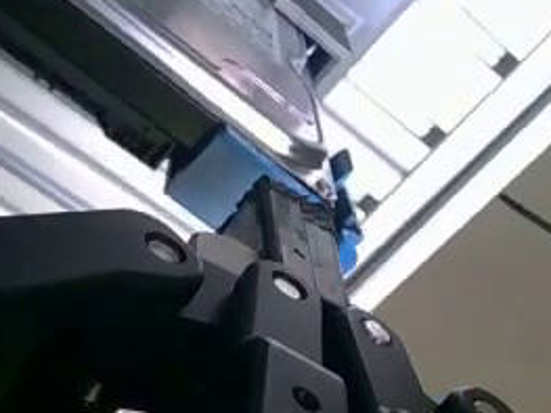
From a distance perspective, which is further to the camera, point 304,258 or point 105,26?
point 105,26

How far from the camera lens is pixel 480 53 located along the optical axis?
0.331m

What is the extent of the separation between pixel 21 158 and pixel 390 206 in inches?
6.22

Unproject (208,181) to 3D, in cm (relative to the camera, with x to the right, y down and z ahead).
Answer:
(-1.4, -0.5, 17.7)

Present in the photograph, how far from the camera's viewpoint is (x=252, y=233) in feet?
0.465

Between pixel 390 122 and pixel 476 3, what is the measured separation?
0.185 ft

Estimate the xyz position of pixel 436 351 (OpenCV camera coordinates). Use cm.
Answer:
(27.2, 24.5, 138.6)

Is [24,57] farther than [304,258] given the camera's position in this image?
Yes

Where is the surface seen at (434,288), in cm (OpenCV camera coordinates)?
(25.5, 13.3, 132.5)

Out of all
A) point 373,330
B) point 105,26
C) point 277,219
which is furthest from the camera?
point 105,26

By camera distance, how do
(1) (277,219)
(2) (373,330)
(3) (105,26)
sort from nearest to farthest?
1. (2) (373,330)
2. (1) (277,219)
3. (3) (105,26)

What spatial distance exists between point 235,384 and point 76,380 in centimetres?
2.2

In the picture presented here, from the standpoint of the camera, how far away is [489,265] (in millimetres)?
1301

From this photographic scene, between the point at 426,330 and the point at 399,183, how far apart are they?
1.050 metres

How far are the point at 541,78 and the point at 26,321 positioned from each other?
11.38 inches

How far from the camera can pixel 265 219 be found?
0.145 metres

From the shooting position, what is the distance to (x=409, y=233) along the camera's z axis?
36.7cm

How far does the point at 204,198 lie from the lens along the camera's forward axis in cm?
17.9

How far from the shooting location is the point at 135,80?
0.170 meters

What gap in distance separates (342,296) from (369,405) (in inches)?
1.14

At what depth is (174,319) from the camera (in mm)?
104

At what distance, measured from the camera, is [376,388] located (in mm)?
104

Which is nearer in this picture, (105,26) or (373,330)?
(373,330)
